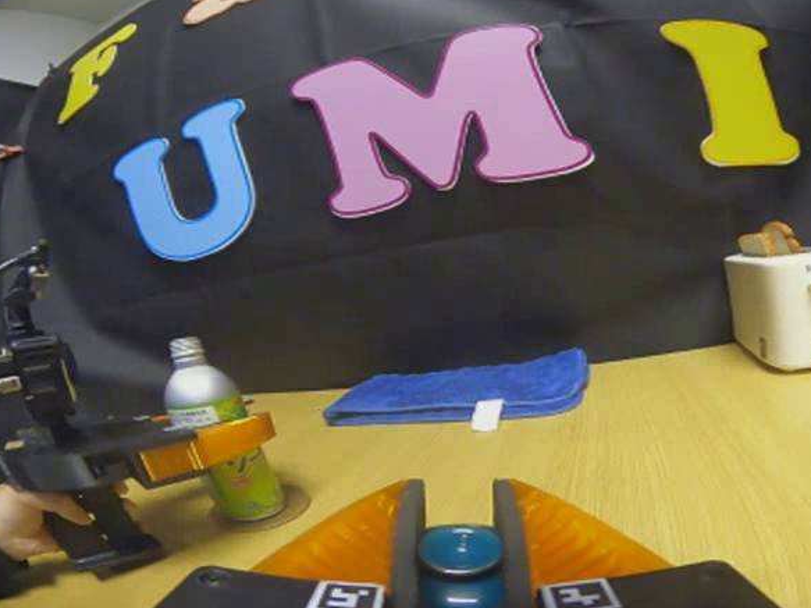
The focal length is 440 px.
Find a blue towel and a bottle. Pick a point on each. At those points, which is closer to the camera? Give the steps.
Blue towel: at (394, 398), depth: about 60.2 cm
Bottle: at (203, 398), depth: about 29.3 cm
Compare the depths: 29.3 < 60.2
Answer: bottle
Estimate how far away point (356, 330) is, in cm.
68.0
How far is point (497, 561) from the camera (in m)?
0.092
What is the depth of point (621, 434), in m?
0.393
